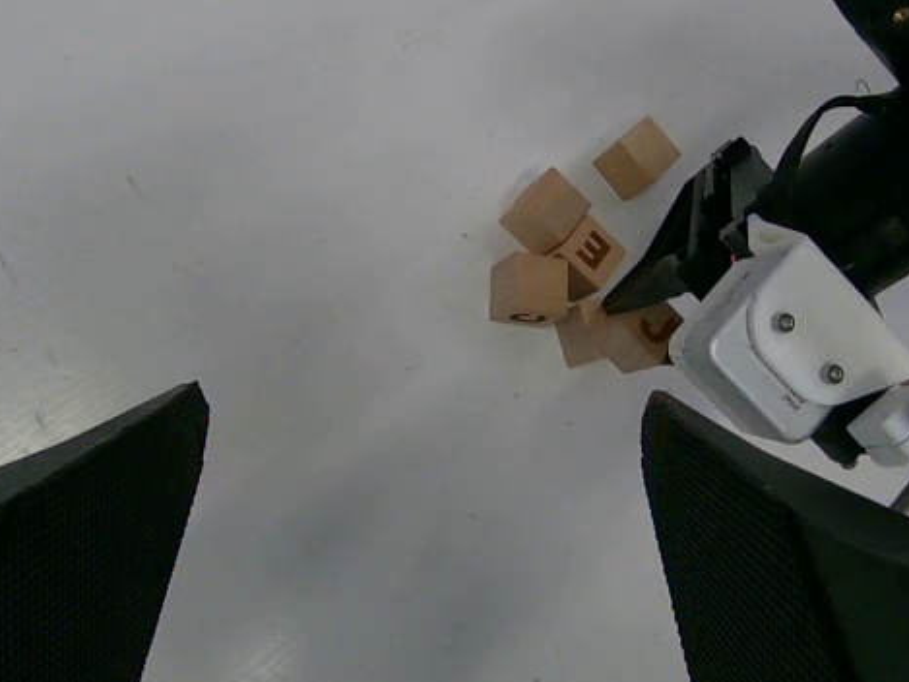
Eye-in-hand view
what depth is the plain light-tan wood block located at <553, 206> at
Roughly is fine.
The depth is 39 centimeters.
Width of the plain light-tan wood block located at <553, 206> please. Roughly is fine.
Best guess: 4 centimeters.
